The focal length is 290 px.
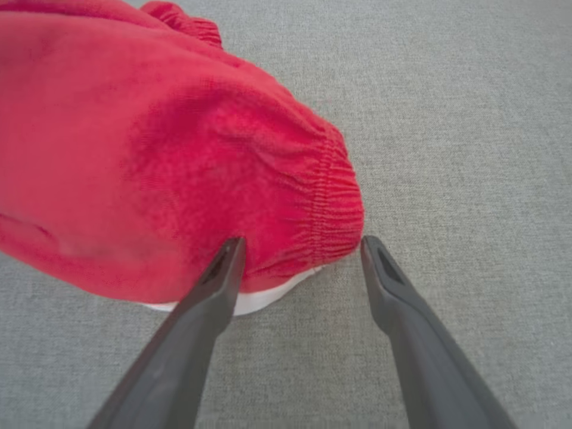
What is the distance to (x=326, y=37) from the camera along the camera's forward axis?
7.68 inches

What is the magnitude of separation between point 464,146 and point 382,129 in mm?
44

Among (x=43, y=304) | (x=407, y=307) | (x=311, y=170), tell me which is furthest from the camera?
(x=43, y=304)

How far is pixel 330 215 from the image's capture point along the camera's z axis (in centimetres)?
10.1

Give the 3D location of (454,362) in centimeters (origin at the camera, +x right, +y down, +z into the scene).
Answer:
(3.6, 3.2, 5.9)

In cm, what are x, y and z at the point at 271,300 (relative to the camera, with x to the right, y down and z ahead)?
(-0.6, 3.5, 12.0)

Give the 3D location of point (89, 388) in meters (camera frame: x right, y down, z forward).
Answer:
(-0.076, 0.067, 0.116)

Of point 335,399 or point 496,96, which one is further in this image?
point 496,96

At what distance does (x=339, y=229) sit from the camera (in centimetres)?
10.2

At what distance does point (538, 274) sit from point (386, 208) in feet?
0.24

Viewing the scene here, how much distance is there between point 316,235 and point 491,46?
20.1 cm

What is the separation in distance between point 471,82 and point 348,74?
0.08m

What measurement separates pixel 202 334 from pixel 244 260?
33mm

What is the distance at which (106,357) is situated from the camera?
11.9 cm

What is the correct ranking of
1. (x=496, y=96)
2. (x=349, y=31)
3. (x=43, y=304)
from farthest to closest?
(x=349, y=31), (x=496, y=96), (x=43, y=304)

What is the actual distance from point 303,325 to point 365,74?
0.485 ft

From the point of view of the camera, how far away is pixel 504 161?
142 mm

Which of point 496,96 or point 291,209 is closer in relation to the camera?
point 291,209

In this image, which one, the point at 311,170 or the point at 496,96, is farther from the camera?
the point at 496,96

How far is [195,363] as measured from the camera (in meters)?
0.07

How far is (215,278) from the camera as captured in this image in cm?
8.7

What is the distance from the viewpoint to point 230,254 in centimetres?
9.5

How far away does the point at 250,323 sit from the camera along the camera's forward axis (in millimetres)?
120
